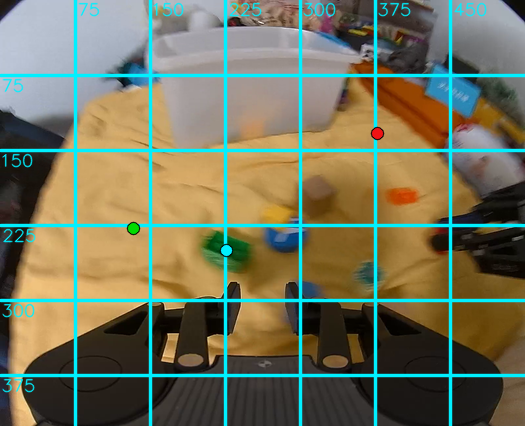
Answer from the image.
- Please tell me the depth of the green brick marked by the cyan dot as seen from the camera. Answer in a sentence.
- The range from the camera to the green brick marked by the cyan dot is 19.7 cm.
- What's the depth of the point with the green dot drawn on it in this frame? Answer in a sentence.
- Relative to the camera, the point with the green dot drawn on it sits at a depth of 21.5 cm.
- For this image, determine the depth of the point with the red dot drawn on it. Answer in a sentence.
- The range from the camera to the point with the red dot drawn on it is 34.3 cm.
